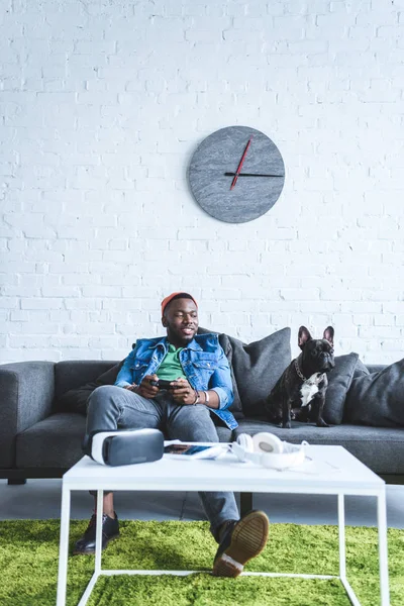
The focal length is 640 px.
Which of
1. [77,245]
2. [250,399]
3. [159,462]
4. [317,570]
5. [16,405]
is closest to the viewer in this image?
[159,462]

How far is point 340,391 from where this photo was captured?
3.04 m

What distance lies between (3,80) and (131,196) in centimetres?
104

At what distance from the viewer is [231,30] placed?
3807mm

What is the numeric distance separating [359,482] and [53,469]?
153 cm

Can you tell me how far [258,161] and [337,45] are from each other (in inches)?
33.1

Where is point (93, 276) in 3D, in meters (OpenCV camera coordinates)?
(-0.63, -0.16, 3.74)

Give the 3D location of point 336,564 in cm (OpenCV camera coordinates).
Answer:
(45, 88, 215)

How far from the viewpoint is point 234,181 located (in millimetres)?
3758

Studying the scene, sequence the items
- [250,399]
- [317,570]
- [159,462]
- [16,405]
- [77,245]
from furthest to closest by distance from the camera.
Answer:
[77,245] → [250,399] → [16,405] → [317,570] → [159,462]

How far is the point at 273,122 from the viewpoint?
3795 mm

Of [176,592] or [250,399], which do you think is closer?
[176,592]

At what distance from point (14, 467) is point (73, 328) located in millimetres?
1230

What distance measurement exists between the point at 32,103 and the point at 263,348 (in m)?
2.01

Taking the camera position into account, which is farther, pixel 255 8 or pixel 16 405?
pixel 255 8

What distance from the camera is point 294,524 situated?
8.50ft

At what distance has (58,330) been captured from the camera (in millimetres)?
3727

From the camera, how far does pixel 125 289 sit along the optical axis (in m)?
3.74

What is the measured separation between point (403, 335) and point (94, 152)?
2.11 m

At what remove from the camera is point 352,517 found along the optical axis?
2773 millimetres

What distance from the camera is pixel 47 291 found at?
3.74 meters

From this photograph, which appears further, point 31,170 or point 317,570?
point 31,170

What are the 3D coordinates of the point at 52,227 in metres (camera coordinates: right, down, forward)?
(-0.88, -0.44, 3.76)
